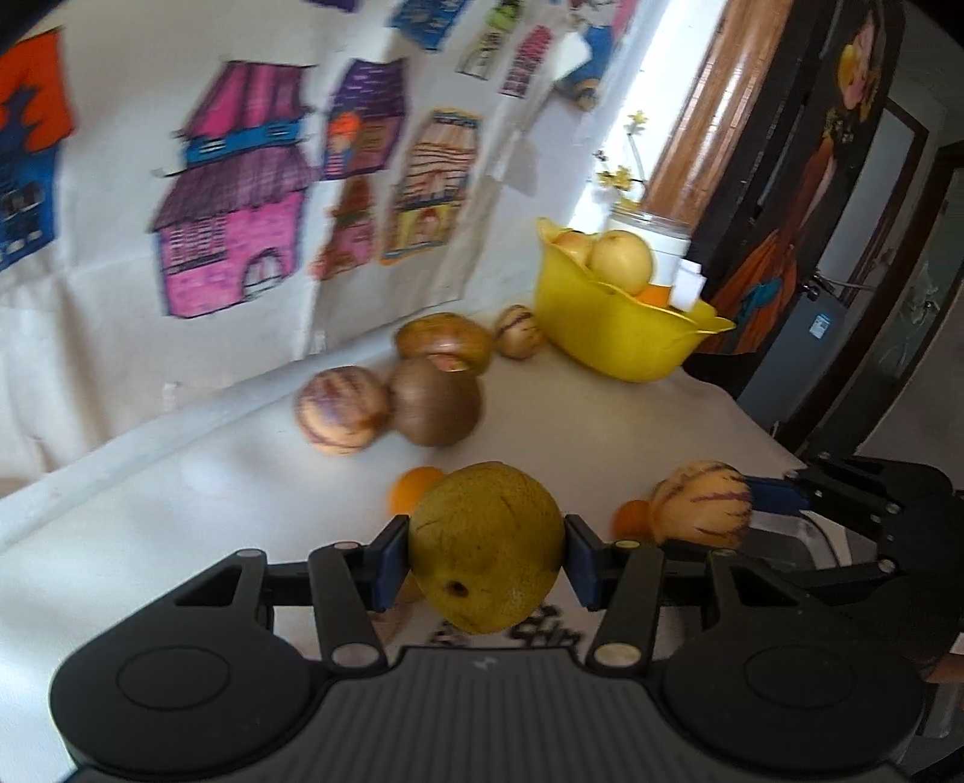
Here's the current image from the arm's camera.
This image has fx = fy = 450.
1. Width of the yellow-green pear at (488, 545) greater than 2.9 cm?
Yes
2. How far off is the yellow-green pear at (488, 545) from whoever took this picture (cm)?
12.0 cm
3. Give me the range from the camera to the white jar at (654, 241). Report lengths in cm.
35.4 cm
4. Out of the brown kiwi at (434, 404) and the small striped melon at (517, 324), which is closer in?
The brown kiwi
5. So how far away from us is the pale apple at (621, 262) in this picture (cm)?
32.8 cm
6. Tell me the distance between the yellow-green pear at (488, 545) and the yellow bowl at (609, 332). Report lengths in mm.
301 mm
